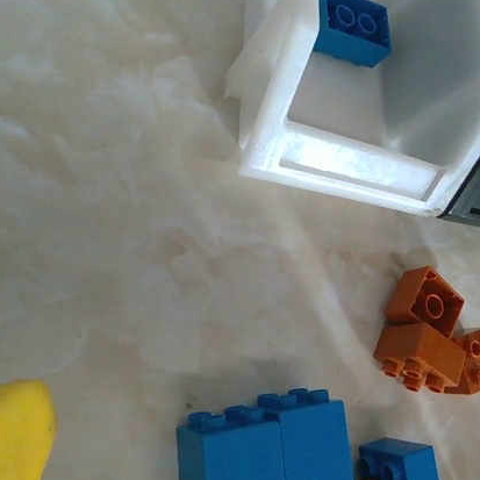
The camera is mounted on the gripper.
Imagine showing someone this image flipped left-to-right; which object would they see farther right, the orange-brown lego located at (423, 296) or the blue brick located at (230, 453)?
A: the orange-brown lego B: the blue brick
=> B: the blue brick
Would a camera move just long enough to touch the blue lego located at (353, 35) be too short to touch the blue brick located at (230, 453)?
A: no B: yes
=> A: no
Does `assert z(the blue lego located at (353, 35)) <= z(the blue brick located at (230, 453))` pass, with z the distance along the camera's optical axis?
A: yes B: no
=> B: no
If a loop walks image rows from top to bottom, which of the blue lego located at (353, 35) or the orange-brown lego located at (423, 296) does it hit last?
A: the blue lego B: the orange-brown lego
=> B: the orange-brown lego
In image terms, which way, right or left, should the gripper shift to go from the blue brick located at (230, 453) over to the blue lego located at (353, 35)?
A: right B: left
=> A: right
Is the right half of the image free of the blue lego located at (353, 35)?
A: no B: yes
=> A: no
